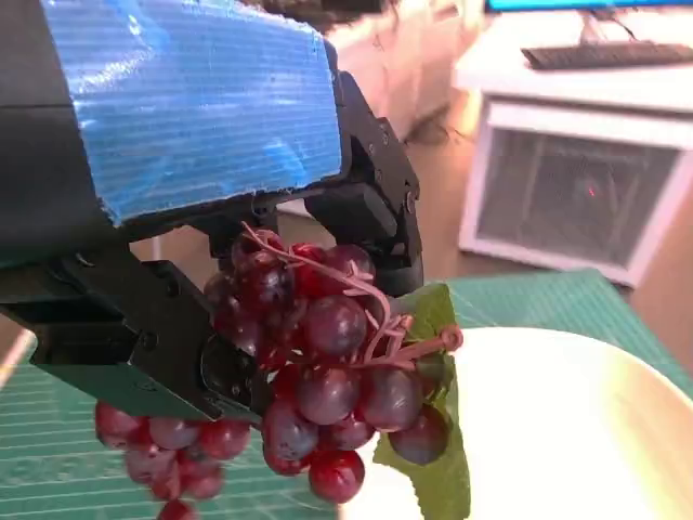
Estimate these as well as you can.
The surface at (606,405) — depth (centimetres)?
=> 31.7
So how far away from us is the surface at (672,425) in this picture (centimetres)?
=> 27.6
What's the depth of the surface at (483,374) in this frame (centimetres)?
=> 34.3
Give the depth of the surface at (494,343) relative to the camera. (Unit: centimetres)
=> 33.4
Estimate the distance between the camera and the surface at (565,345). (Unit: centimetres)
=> 32.8
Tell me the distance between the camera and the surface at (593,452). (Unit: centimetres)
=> 30.6
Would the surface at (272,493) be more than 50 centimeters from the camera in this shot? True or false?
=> false
